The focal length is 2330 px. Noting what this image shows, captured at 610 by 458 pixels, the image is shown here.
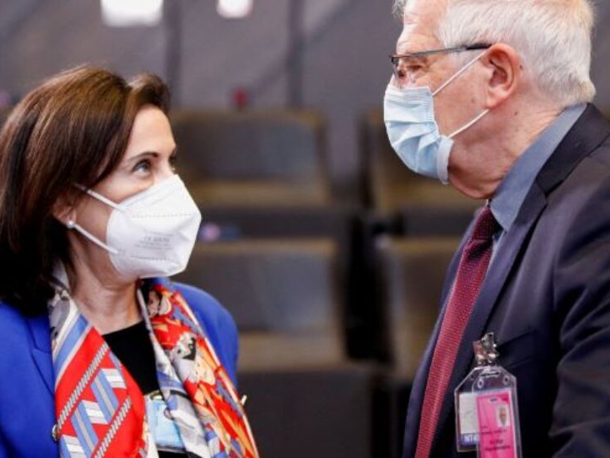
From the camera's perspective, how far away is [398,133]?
3.86 m

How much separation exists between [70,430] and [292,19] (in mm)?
7462

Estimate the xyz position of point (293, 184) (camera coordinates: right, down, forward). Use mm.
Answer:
(-46, -180, 9491)

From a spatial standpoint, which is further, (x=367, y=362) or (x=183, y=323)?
(x=367, y=362)

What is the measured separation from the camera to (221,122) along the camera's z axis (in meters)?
9.51

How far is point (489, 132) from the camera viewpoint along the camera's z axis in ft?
11.7

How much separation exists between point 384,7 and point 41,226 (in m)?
7.15

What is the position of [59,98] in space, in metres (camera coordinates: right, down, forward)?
(-0.43, -0.23, 4.10)

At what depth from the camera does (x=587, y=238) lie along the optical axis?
3046mm

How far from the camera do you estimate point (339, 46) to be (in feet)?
36.6

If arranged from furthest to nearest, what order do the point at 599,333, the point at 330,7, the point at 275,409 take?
the point at 330,7
the point at 275,409
the point at 599,333

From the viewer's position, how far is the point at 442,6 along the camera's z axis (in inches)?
143

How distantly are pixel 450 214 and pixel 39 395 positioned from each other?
4.68 metres

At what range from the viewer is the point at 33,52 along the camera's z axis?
1097cm

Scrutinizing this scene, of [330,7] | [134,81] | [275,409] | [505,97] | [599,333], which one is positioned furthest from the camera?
[330,7]

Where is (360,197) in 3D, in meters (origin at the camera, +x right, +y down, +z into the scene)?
(0.24, -0.14, 10.27)

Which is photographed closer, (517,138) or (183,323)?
(517,138)

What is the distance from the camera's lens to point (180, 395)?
4.20m

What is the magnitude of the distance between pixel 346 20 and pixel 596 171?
7971 mm

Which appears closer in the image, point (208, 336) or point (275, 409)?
point (208, 336)

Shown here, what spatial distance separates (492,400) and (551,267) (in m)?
0.21

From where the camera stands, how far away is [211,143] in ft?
31.1

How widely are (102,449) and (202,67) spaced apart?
7.28m
